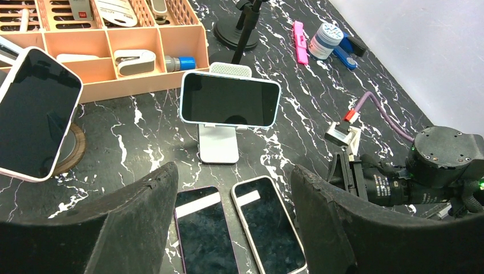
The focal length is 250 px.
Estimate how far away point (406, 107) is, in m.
0.664
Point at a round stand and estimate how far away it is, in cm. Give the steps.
Pixel: (74, 149)
Edge pixels: (64, 172), (81, 128)
Size in the image = √((81 − 64)² + (172 − 128)²) = 47 px
Real size ≈ 6.9 cm
Distance from the camera = focal length × real size / size in the image = 250 × 6.9 / 47 = 36.7 cm
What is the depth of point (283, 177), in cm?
43.9
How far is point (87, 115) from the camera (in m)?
0.391
